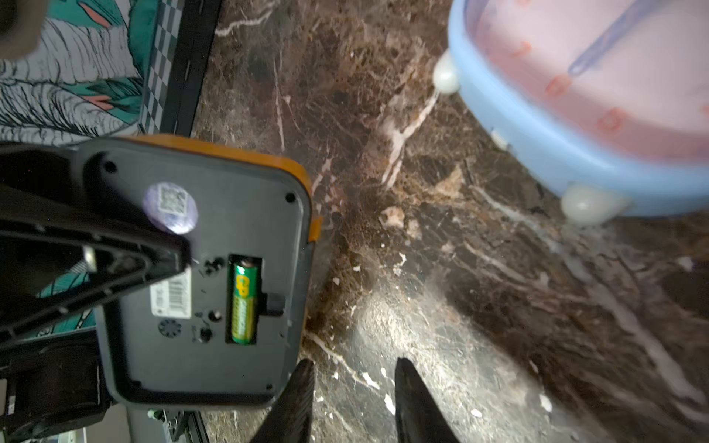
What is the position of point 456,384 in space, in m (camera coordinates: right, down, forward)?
(0.051, 0.071, 0.121)

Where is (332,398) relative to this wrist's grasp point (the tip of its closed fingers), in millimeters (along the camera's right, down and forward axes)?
(-13, 59, 76)

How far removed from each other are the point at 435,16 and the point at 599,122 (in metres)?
0.11

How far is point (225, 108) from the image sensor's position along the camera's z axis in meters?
0.29

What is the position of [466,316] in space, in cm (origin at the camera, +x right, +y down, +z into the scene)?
(5.5, 4.0, 11.9)

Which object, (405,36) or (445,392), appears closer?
(445,392)

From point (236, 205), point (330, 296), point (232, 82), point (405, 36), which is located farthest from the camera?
point (232, 82)

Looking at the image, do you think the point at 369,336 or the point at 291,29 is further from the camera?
the point at 291,29

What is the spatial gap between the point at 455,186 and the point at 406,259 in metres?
0.04

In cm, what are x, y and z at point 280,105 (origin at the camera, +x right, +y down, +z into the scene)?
(-6.4, -10.3, 22.3)

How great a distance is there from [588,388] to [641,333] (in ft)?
0.08

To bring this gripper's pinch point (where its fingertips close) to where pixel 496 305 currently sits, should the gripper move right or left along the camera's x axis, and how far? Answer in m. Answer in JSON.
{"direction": "right", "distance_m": 0.065}

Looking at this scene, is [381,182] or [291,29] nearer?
[381,182]

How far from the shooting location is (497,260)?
11.2cm

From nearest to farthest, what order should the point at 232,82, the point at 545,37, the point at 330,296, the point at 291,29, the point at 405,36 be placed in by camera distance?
the point at 545,37, the point at 405,36, the point at 330,296, the point at 291,29, the point at 232,82

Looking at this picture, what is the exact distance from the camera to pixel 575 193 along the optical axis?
0.07 metres

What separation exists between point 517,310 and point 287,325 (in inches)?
4.46

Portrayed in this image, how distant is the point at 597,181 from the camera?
5.9cm

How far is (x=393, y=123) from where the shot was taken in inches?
5.81

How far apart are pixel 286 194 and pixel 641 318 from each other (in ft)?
0.46

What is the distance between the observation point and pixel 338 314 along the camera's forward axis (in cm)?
17.0

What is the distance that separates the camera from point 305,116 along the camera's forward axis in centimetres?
20.0

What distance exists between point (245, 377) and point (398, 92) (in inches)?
7.24

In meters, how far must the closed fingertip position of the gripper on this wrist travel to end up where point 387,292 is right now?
0.06

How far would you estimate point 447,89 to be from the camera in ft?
0.29

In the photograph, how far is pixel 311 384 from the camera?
89 millimetres

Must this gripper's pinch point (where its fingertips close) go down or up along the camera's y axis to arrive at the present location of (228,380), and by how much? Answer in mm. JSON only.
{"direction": "down", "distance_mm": 36}
